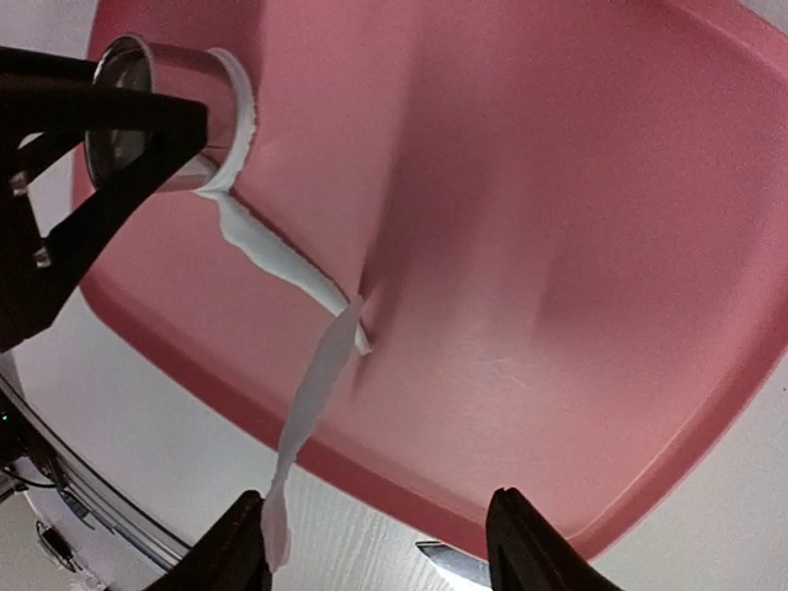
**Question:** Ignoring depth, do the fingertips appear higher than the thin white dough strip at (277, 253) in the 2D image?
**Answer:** No

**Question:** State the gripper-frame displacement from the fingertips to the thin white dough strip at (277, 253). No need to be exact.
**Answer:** Left 4 cm, up 3 cm, forward 9 cm

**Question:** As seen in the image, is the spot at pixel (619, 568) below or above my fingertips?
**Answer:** Below

